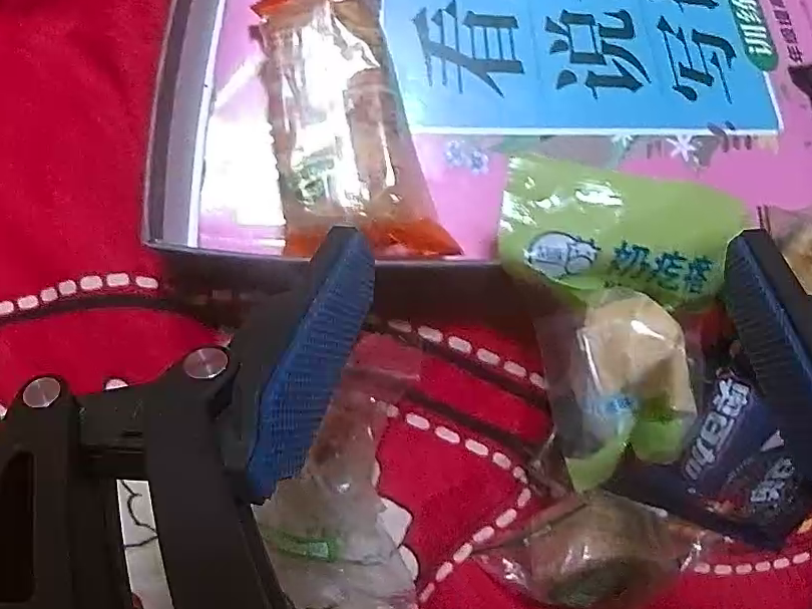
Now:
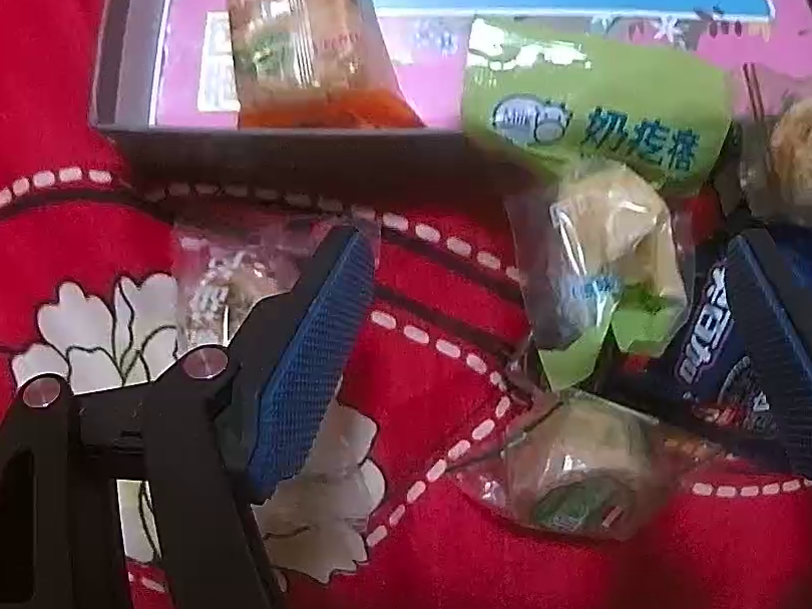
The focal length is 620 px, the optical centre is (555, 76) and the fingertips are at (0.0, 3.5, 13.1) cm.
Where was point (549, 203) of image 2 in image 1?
[576, 328]
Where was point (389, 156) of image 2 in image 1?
[425, 274]
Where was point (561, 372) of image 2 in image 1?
[584, 476]
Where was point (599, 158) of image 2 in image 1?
[622, 286]
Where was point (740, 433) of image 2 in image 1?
[739, 520]
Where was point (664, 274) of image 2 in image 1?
[677, 392]
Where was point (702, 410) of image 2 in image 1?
[706, 503]
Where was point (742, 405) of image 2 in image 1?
[741, 497]
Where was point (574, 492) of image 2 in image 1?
[591, 575]
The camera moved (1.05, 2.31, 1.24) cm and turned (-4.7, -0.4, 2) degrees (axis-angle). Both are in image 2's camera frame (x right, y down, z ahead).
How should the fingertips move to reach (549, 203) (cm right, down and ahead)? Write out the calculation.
Same point in image 1: (576, 328)
Lens distortion: too large to triangulate
Depth by eye ≈ 14.7 cm
Right of the camera = (x − centre x) × depth / focal length = (549 − 555) × 14.7 / 620 = -0.1 cm
Down from the camera = (y − centre y) × depth / focal length = (203 − 76) × 14.7 / 620 = 3.0 cm
From the fingertips = (right, down, depth) − fingertips = (-0.1, 3.0, 14.7) − (0.0, 3.5, 13.1) = (-0.1, -0.5, 1.6) cm
Between the fingers? no
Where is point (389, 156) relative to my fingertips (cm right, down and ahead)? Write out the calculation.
Same point in image 1: (425, 274)
Lens distortion: too large to triangulate
Depth by eye ≈ 15.3 cm
Right of the camera = (x − centre x) × depth / focal length = (389 − 555) × 15.3 / 620 = -4.1 cm
Down from the camera = (y − centre y) × depth / focal length = (156 − 76) × 15.3 / 620 = 2.0 cm
From the fingertips = (right, down, depth) − fingertips = (-4.1, 2.0, 15.3) − (0.0, 3.5, 13.1) = (-4.1, -1.5, 2.2) cm
Between the fingers? no
